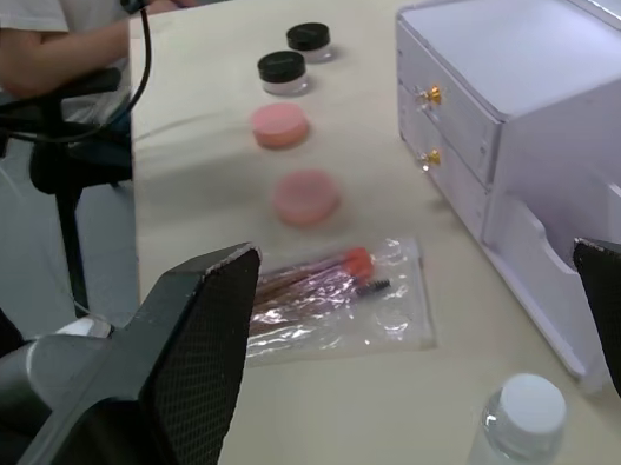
Question: In photo terms, if a rope tied to the organizer located at <605, 106> is pulled rightwards, does the organizer located at <605, 106> move toward the centre or away from the centre?
Answer: away from the centre

Question: If only the left half of the picture were kept, would the bottle cap located at <532, 412> be cropped out?
Answer: yes

Question: With pixel x increasing to the right, is the bottle cap located at <532, 412>'s x-coordinate minus the image centre's x negative or positive?
Answer: positive

Question: If the camera had to face the organizer located at <605, 106> squarely, which way would it rotate, right or left?
Answer: right

